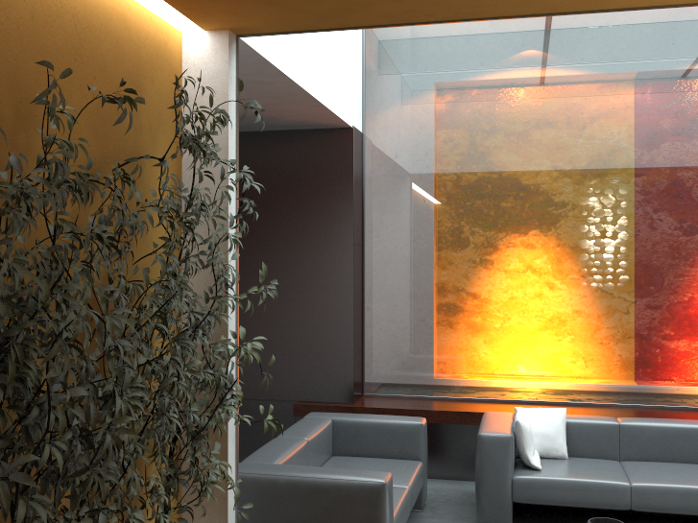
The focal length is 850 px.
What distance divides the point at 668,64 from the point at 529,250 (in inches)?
76.1

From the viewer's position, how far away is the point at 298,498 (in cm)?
464

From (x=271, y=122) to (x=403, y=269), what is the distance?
181 centimetres

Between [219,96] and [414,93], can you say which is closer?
[219,96]

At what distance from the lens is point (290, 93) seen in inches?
232

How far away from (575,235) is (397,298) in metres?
1.65

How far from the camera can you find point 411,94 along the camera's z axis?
25.5ft

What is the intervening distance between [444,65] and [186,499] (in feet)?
15.8

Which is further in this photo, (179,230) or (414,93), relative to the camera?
(414,93)

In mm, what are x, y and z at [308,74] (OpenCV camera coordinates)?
(-279, -1292, 5869)

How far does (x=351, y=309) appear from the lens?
7.38 meters

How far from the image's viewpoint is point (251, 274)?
7554 millimetres

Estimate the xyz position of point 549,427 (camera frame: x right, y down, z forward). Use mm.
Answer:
(1466, 1217, 6328)

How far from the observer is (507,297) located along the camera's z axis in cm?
759

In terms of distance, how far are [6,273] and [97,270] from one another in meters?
0.77

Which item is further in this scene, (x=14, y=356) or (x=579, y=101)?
(x=579, y=101)

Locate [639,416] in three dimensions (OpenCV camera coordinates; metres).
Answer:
(2.31, 1.24, 6.92)

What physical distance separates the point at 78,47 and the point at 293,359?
457cm

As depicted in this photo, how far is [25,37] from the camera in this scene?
2.91m

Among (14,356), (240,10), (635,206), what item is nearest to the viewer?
(14,356)

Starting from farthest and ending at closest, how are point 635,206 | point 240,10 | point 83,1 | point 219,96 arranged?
point 635,206 → point 219,96 → point 240,10 → point 83,1

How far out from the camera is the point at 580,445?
641 cm

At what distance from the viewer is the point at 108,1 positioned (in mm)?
3522
